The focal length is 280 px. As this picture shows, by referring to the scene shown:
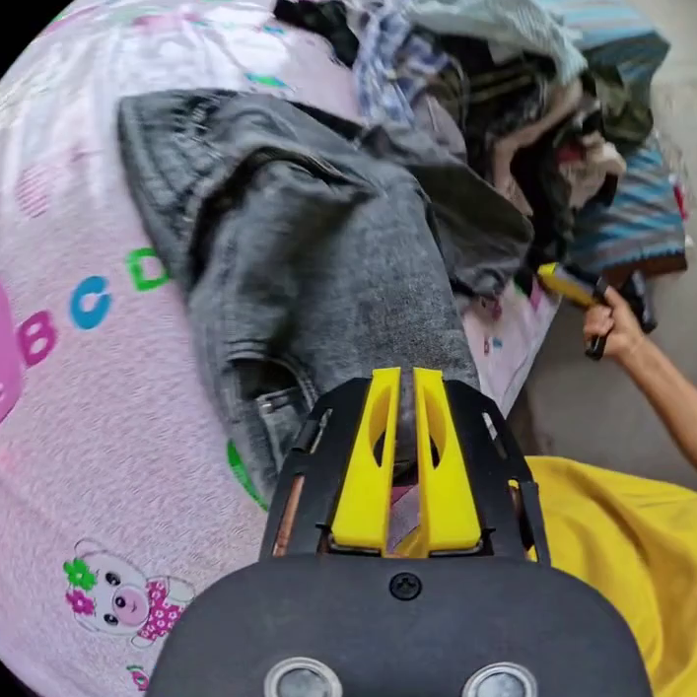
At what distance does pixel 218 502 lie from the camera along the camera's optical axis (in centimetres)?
18.3

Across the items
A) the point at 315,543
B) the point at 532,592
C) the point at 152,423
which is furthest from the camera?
the point at 152,423

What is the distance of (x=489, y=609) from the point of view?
3.3 centimetres

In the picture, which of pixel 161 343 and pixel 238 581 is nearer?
pixel 238 581

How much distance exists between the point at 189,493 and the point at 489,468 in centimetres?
20.8

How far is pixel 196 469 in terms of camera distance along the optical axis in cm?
18.2

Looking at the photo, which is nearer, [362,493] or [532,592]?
[532,592]

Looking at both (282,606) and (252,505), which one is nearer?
(282,606)

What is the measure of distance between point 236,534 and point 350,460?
0.178 m

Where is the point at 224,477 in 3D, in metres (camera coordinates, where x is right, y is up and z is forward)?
(-0.100, -0.096, 0.191)

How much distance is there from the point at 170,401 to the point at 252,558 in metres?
0.140

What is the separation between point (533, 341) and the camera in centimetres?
58.3

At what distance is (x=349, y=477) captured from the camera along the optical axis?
7.3 centimetres

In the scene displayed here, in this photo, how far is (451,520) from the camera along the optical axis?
5.7cm

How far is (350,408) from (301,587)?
0.204ft

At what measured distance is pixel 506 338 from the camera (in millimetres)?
495

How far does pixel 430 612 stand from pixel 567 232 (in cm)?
100.3

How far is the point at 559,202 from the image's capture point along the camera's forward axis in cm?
60.8

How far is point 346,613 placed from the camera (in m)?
0.038

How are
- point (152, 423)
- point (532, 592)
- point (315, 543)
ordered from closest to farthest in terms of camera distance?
1. point (532, 592)
2. point (315, 543)
3. point (152, 423)

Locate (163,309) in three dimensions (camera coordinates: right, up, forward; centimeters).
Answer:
(-14.8, 3.4, 19.5)

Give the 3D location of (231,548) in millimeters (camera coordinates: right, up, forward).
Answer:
(-102, -154, 176)

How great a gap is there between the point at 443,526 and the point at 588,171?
3.602 feet
